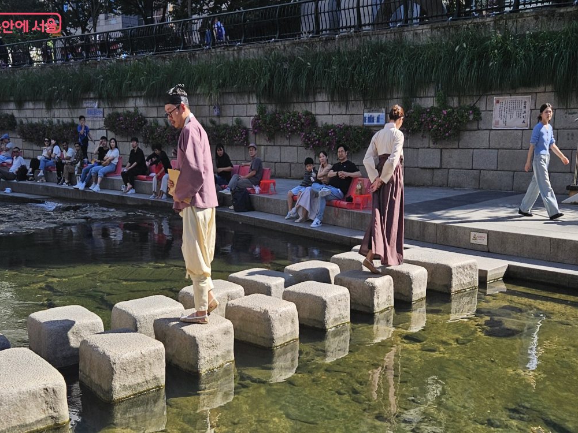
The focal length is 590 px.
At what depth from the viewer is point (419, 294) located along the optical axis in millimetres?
6554

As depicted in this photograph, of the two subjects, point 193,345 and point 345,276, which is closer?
point 193,345

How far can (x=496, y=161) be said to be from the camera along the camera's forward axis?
12743mm

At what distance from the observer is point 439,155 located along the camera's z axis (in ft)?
44.9

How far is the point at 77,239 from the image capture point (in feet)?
34.6

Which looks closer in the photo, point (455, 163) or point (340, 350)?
point (340, 350)

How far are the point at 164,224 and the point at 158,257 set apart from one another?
308 centimetres

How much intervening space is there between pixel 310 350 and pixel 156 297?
5.18 ft

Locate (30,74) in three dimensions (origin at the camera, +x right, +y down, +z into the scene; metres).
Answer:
(-11.32, -6.24, 26.30)

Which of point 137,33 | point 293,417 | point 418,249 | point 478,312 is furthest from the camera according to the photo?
point 137,33

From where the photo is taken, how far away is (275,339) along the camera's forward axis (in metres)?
5.23

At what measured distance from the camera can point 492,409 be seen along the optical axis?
4.00 meters

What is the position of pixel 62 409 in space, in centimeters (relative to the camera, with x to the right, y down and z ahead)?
(-148, 127, 393)

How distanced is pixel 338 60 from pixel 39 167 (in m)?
10.3

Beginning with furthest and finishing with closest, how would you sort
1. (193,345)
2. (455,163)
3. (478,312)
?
(455,163) > (478,312) > (193,345)

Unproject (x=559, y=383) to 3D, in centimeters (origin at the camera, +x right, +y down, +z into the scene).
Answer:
(203, 126, 439)

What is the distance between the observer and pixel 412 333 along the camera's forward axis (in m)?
5.57

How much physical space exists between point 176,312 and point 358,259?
2574mm

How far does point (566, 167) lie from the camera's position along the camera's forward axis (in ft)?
38.6

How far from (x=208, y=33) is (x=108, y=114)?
504 cm

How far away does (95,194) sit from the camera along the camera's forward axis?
53.7 ft

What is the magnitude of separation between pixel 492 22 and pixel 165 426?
11943mm

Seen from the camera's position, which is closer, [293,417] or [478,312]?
[293,417]
